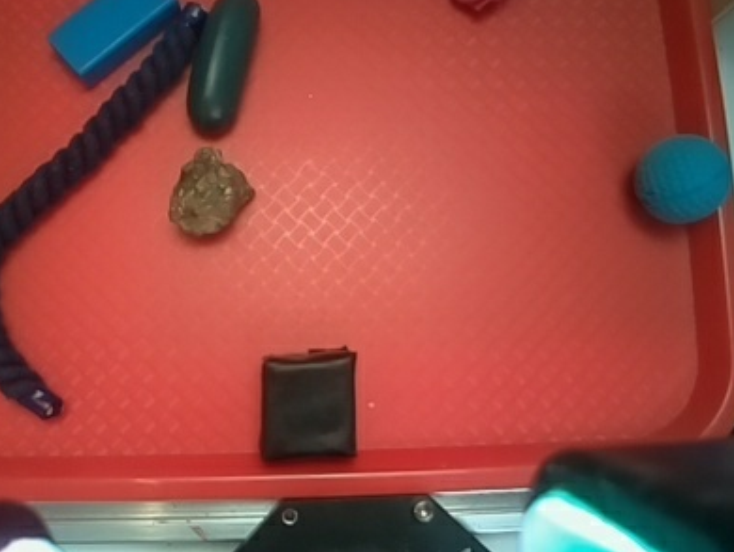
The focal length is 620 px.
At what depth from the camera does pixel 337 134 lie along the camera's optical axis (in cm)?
31.0

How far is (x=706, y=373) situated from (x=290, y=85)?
0.248 metres

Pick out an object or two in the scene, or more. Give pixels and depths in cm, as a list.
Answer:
- blue block (111,25): 29.2 cm

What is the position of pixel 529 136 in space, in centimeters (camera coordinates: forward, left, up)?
(32.3, -8.1, 7.0)

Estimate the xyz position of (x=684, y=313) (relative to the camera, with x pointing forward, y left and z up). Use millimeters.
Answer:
(318, -158, -18)

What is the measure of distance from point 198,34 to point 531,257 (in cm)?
19.4

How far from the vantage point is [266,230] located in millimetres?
298

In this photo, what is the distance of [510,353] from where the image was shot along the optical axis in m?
0.304

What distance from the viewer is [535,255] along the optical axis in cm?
31.3

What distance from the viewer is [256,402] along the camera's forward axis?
28.5 centimetres

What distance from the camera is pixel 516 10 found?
0.332 meters

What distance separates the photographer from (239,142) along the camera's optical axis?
303mm

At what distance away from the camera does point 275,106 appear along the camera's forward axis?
0.308 meters

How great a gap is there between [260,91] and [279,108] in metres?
0.013

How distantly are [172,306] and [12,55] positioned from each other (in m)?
0.153
